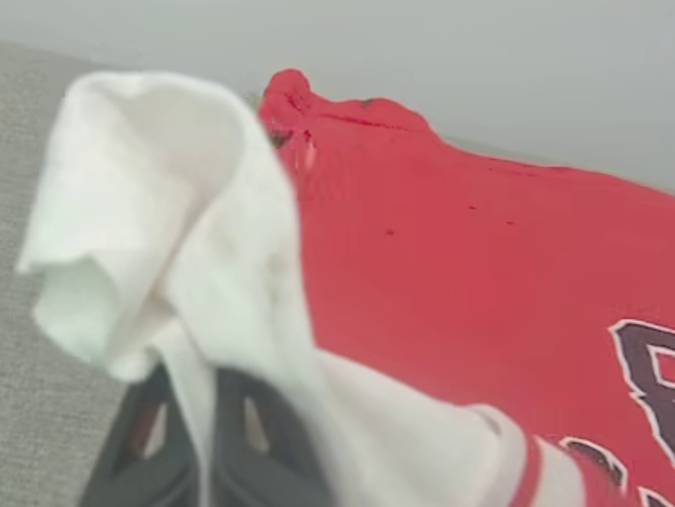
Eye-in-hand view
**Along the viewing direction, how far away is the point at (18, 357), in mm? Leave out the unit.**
233

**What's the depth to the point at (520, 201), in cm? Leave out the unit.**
41.2

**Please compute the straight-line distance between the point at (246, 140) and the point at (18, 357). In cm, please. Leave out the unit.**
17.6

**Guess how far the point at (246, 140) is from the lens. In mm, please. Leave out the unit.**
87

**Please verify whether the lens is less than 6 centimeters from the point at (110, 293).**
no

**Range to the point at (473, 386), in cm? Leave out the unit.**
27.9

